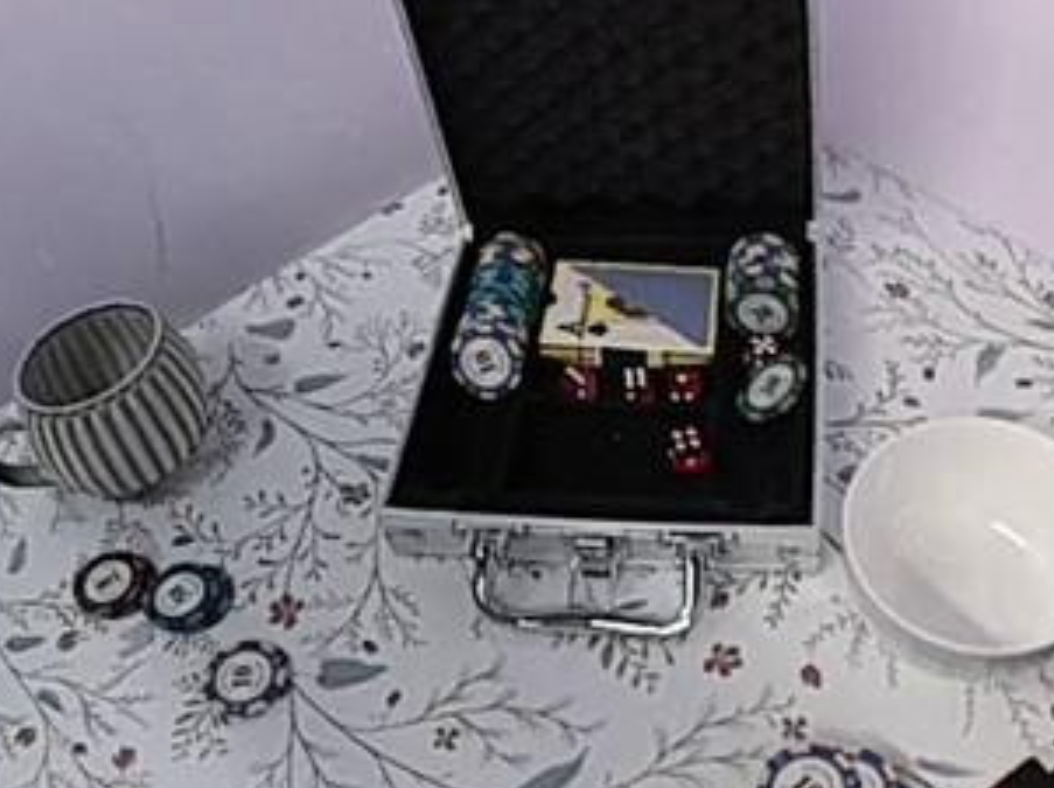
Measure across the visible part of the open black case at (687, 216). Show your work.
Real span ≈ 19.7 cm
Opposite edges: (464, 220), (814, 214)
Span in the image = √((814 − 464)² + (220 − 214)²) = 350 px
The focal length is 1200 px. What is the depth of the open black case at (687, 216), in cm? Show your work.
Distance from the camera = focal length × real span / span in the image = 1200 × 19.7 / 350 = 67.5 cm
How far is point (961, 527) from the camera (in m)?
0.476
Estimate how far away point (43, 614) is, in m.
0.599
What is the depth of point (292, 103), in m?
0.776
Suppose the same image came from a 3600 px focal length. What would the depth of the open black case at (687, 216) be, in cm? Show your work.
Distance from the camera = focal length × real span / span in the image = 3600 × 19.7 / 350 = 202.6 cm
